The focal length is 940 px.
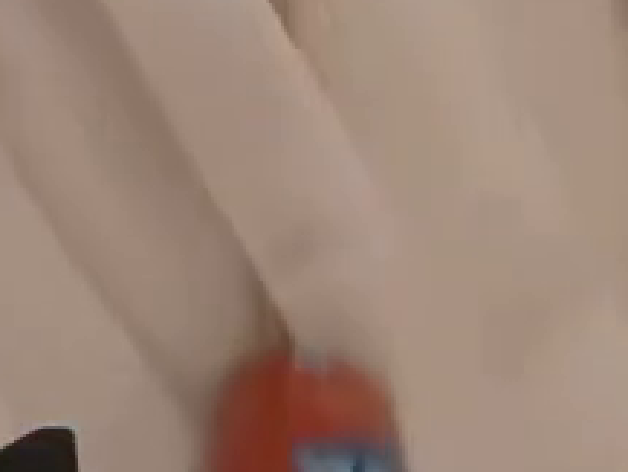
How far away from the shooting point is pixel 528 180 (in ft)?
0.944

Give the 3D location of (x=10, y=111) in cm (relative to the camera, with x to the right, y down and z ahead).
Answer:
(-9.0, -3.7, 28.0)

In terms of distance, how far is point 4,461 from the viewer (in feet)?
0.303

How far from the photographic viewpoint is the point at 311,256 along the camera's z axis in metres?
0.292

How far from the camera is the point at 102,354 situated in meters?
0.298

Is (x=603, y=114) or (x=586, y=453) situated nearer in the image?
(x=603, y=114)

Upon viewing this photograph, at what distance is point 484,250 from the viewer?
11.52 inches

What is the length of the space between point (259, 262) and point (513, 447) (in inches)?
4.10

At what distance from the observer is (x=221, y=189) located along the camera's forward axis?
0.941ft

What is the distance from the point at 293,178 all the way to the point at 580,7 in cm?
9.6

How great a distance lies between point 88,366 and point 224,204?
6.9 centimetres

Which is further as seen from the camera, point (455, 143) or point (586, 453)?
point (586, 453)

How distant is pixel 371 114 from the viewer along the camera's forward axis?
28.2 cm

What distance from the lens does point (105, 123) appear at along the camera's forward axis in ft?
0.923

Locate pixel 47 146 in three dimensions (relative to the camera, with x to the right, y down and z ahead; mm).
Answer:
(-80, -27, 283)

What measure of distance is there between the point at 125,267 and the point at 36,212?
0.105ft

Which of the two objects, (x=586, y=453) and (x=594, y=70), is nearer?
(x=594, y=70)

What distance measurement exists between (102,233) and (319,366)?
0.259 ft

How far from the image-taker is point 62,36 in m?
0.275

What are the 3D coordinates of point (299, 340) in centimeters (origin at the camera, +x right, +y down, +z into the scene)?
(-0.5, 3.3, 29.8)
